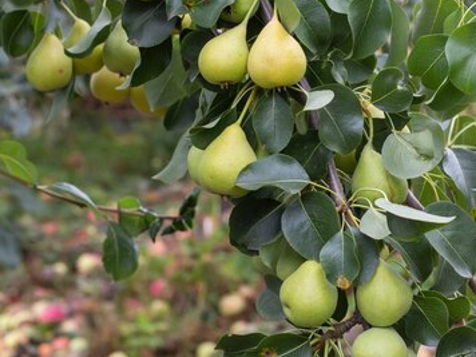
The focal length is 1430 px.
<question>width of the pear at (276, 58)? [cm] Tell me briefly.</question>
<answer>Somewhere near 6 cm.</answer>
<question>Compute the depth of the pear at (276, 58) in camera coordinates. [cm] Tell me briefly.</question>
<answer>It's about 142 cm away.</answer>
